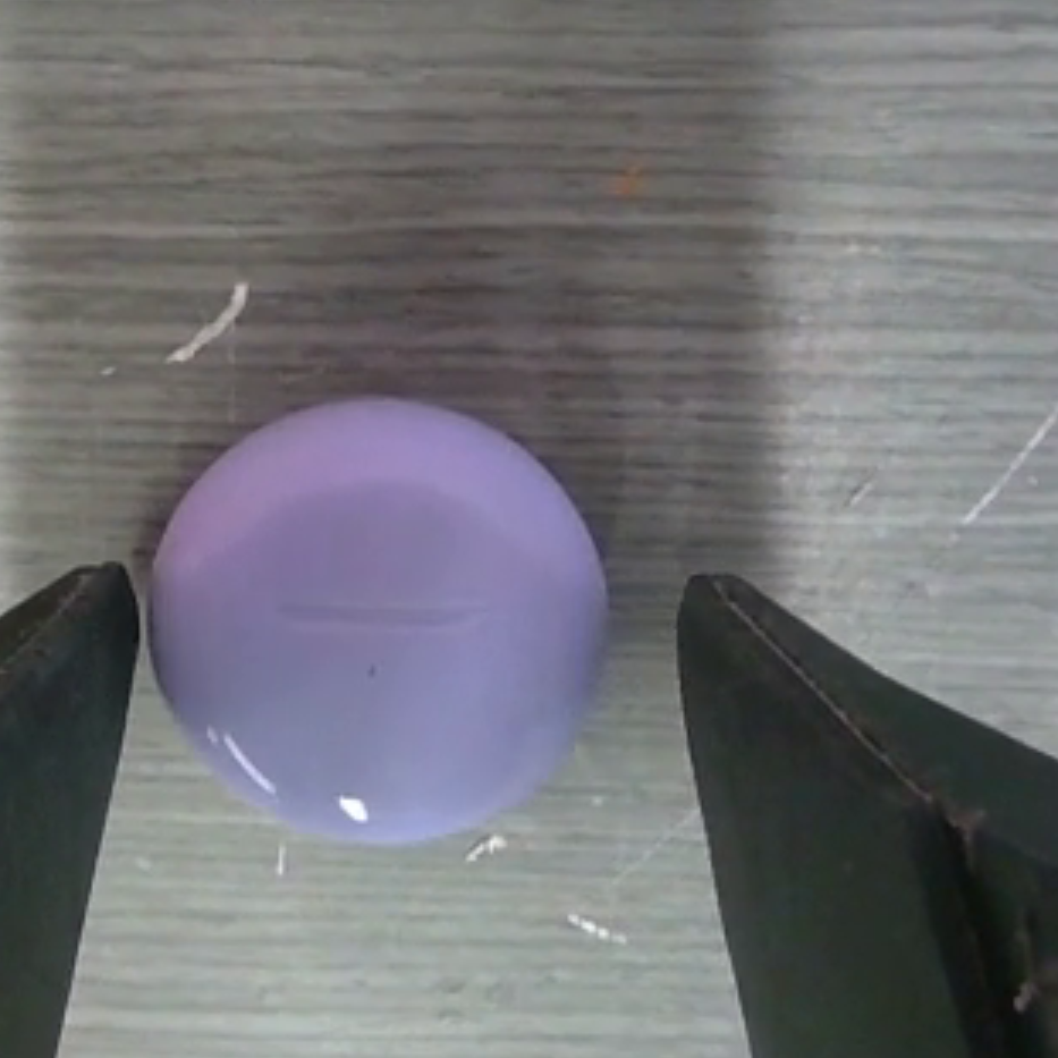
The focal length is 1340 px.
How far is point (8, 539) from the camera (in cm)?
15.6
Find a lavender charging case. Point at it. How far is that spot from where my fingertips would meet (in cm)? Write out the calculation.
Where the fingertips would meet: at (401, 601), depth ≈ 14.9 cm
Lavender charging case: at (375, 576), depth ≈ 13.5 cm
Ahead = object depth - fingertip depth = 13.5 - 14.9 = -1.4 cm
Right of the fingertips ≈ -0.2 cm
Down from the fingertips ≈ -0.4 cm
Distance = √(ahead² + right² + down²) = √((-1.4)² + (-0.2)² + (-0.4)²) = 1.5 cm
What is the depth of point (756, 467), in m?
0.150
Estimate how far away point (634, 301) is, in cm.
14.5
